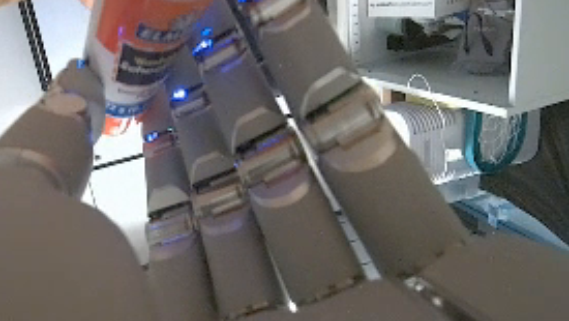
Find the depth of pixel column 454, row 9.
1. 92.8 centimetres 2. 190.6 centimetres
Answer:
2.
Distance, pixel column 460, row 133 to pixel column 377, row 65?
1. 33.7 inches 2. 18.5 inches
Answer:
2.
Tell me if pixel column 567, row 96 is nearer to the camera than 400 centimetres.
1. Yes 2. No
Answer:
1.
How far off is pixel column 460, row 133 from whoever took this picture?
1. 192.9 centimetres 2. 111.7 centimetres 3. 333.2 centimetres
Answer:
1.
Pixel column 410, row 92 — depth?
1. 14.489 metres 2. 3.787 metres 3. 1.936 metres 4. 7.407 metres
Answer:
3.
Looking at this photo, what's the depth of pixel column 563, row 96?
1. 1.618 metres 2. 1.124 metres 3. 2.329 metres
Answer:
1.
